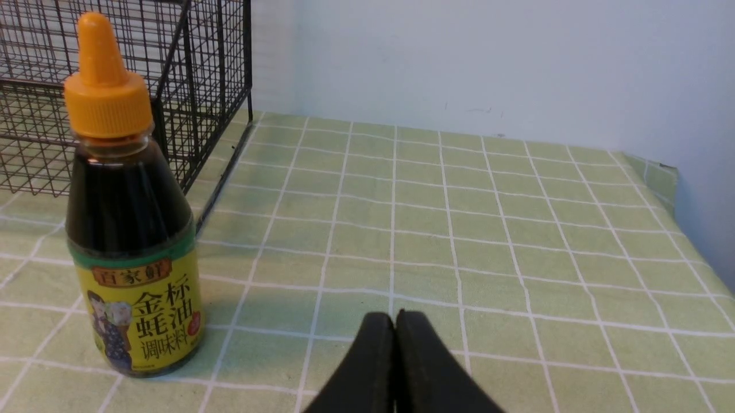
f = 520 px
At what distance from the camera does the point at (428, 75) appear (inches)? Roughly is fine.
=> approx. 22 inches
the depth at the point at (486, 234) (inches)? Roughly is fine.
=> approx. 17 inches
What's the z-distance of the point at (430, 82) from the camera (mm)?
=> approx. 553 millimetres
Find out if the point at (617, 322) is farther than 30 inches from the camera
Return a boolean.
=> false
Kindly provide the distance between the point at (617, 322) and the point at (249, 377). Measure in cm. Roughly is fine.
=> approx. 25 centimetres
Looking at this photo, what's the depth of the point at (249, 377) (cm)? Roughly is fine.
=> approx. 30 centimetres
